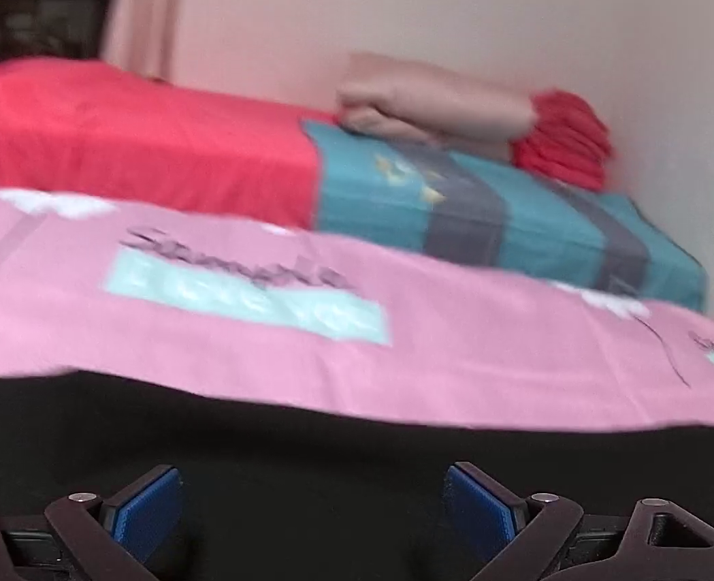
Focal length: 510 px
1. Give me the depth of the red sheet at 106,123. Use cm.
78.4 cm
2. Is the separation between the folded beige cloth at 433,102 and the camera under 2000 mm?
yes
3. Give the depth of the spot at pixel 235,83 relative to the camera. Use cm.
137.1 cm
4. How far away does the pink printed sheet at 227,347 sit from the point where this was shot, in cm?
30.1 cm
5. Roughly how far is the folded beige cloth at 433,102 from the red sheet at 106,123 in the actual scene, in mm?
731 mm
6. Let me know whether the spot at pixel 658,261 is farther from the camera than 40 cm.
yes
